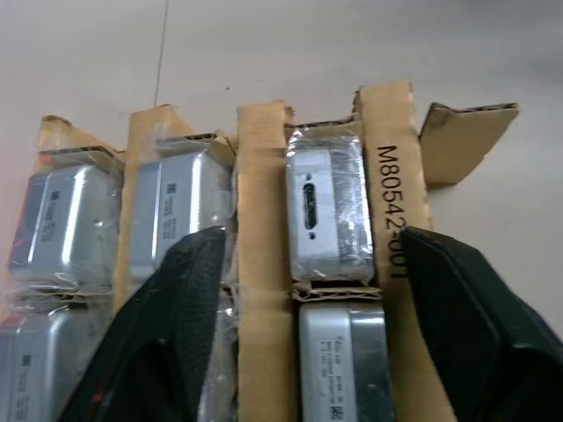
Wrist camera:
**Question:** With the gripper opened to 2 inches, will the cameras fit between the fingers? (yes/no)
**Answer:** Yes

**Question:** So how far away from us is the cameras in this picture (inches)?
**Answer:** It's roughly 3.9 inches from the lens.

